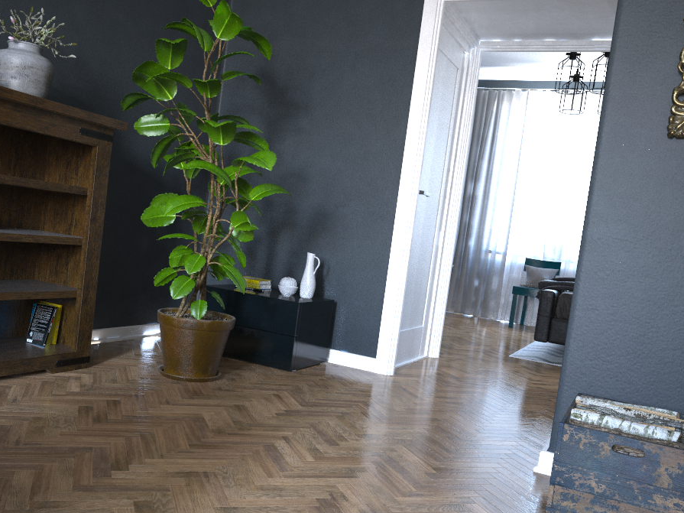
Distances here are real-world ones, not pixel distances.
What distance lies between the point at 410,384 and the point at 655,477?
78.5 inches

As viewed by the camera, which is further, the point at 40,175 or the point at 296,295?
the point at 296,295

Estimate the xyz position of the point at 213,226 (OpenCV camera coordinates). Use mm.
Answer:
(-622, -144, 3276)

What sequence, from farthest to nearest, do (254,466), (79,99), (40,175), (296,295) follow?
1. (296,295)
2. (79,99)
3. (40,175)
4. (254,466)

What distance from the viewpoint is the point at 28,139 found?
3.17 metres

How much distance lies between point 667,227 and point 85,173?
2.48 meters

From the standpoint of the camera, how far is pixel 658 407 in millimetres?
2379

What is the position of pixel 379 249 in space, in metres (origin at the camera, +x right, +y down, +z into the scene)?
(0.22, -0.04, 4.04)

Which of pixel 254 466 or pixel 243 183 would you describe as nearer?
pixel 254 466

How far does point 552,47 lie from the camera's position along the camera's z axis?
15.0ft

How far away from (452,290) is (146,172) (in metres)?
5.26

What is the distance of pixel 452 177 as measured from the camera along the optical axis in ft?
15.6

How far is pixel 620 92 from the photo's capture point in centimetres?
246

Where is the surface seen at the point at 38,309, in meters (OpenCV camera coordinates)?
(-1.44, 0.25, 3.16)

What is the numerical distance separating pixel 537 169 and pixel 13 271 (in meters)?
6.35

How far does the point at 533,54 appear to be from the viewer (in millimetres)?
7531

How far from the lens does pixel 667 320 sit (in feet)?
7.80

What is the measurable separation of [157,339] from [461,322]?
13.7ft

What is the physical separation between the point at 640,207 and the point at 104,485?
6.50ft

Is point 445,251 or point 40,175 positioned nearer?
point 40,175

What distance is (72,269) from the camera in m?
3.19

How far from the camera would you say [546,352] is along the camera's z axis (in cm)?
586

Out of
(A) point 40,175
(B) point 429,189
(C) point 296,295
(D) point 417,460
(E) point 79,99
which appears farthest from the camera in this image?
(B) point 429,189
